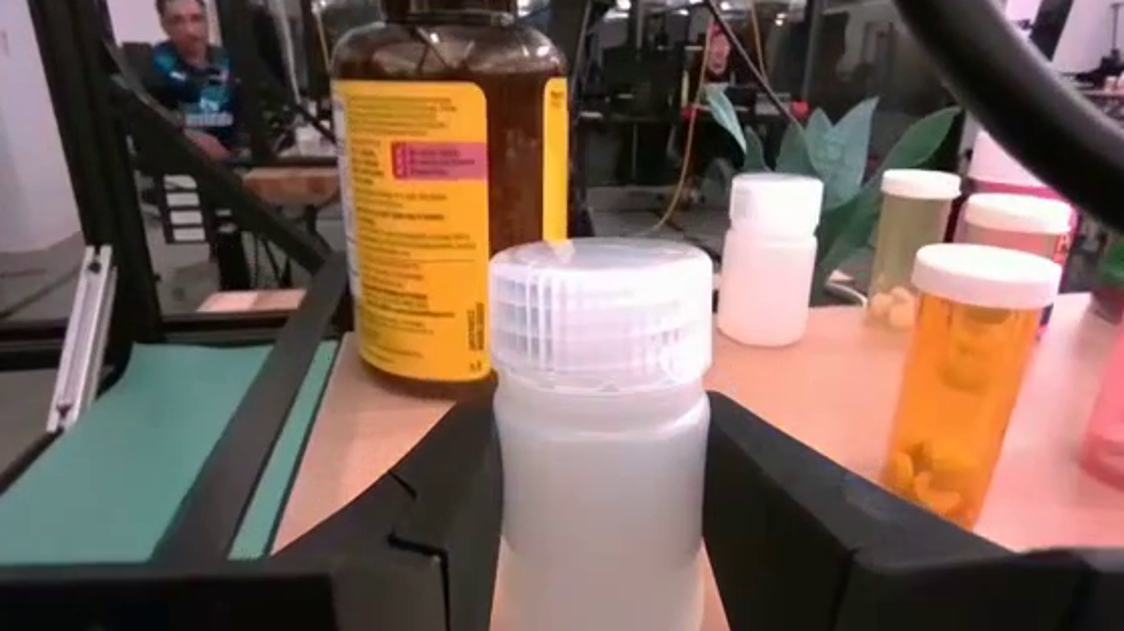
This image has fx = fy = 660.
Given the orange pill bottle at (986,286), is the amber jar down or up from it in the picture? up
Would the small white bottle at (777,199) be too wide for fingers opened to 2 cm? yes
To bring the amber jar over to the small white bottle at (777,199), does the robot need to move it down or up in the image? down
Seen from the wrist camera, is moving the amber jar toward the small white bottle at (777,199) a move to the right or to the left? right
